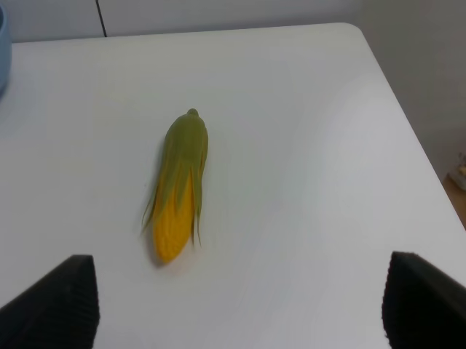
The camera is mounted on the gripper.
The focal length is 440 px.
In the photo, the corn seen at (179, 190) is found to the left of the gripper.
Relative to the camera, the corn seen at (179, 190) sits at a depth of four hundred twenty-eight millimetres.
